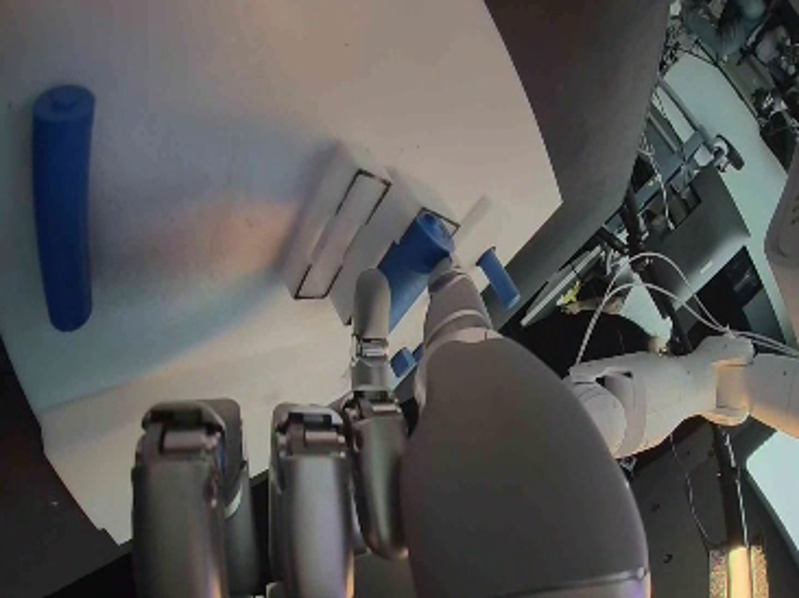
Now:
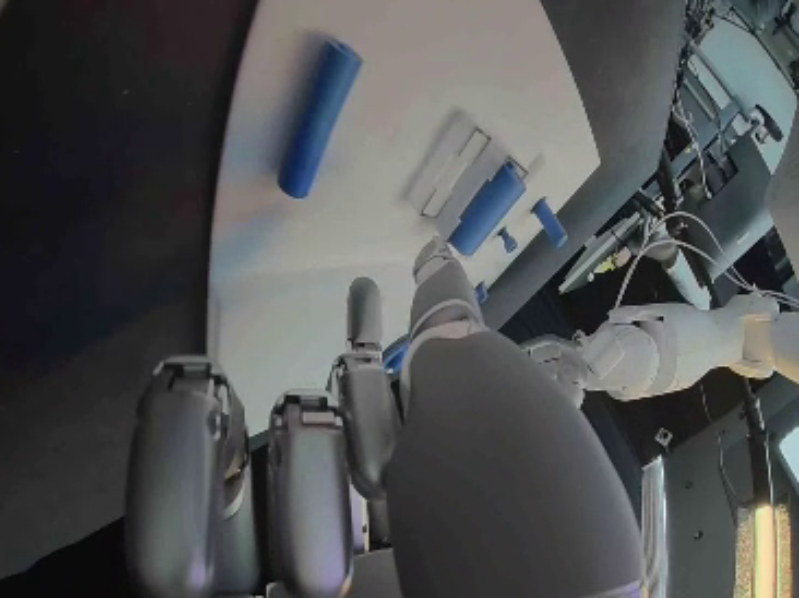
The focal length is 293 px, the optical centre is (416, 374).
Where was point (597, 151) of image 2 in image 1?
[558, 189]
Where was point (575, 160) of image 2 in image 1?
[529, 203]
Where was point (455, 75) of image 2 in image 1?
[316, 86]
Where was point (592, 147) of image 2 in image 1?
[552, 185]
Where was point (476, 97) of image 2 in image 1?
[367, 120]
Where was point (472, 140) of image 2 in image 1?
[355, 190]
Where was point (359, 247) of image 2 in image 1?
[223, 346]
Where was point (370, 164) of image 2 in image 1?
[196, 248]
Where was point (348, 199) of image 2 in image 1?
[179, 298]
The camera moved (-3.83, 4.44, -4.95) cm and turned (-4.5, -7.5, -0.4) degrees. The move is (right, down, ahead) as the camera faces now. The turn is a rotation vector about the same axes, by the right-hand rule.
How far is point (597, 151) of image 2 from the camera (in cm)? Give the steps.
Same point in image 1: (558, 189)
Lens distortion: too large to triangulate
Depth ~ 26.4 cm
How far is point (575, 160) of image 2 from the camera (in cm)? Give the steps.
Same point in image 1: (529, 203)
Lens distortion: too large to triangulate
Depth ~ 25.0 cm
